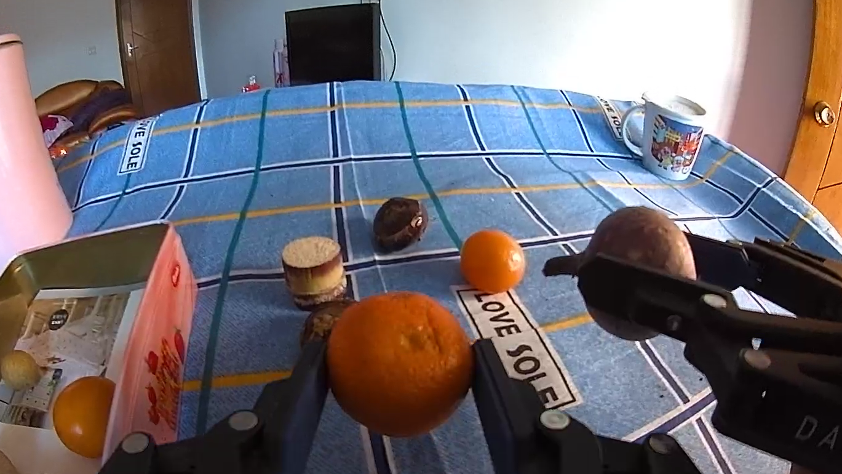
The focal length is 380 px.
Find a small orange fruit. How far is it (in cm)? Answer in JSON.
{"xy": [401, 364], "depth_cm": 9.8}
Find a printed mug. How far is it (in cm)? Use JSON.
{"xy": [674, 122], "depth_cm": 34.1}
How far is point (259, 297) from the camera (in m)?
0.207
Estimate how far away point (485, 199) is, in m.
0.308
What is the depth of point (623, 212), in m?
0.118
